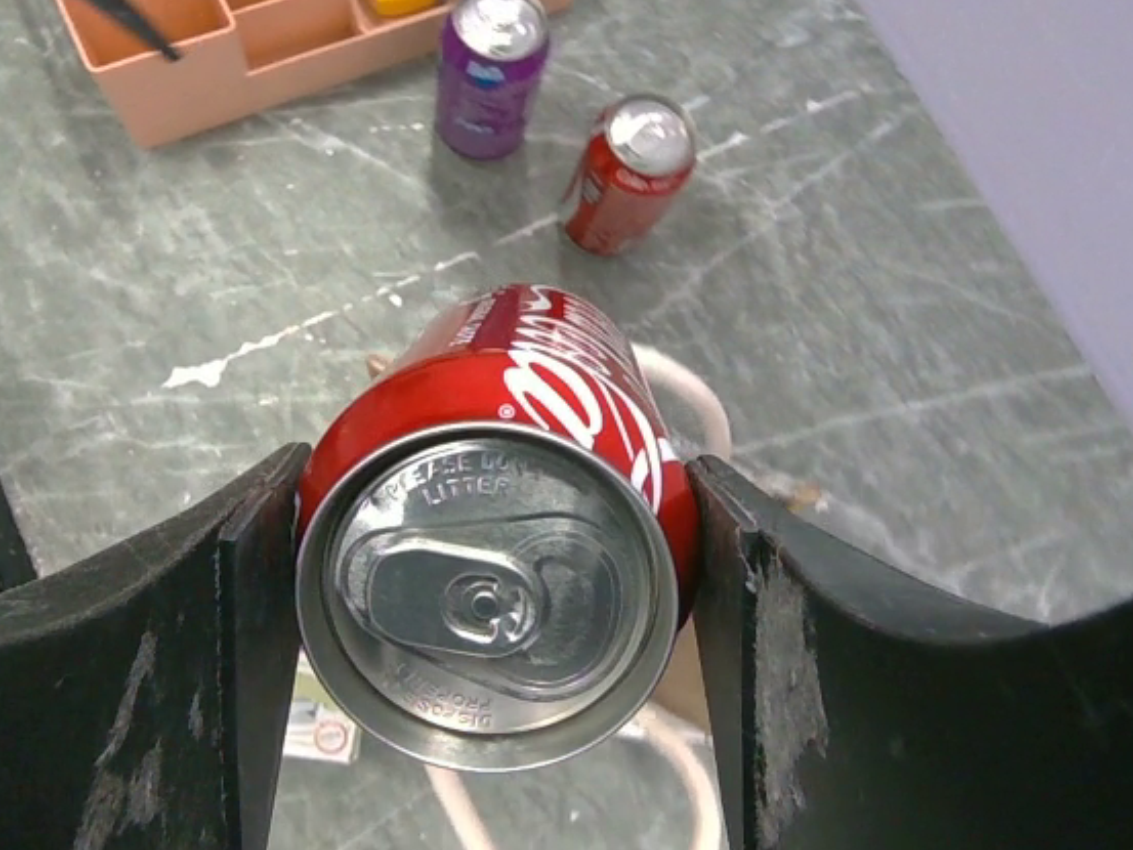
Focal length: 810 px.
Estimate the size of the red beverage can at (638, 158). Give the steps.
Real size ≈ 10.9 cm
Edge pixels: (600, 252), (663, 98)
Apparent size = √((663 - 600)² + (252 - 98)²) = 166 px
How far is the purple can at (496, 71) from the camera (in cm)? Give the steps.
Real size ≈ 6.0 cm
Edge pixels: (440, 55), (538, 83)
Apparent size = √((538 - 440)² + (83 - 55)²) = 102 px
Distance from the camera = focal length · real size / apparent size = 810 · 6.0 / 102 = 47.6 cm
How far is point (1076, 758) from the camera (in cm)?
4.9
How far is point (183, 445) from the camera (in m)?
0.485
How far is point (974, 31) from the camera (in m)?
0.577
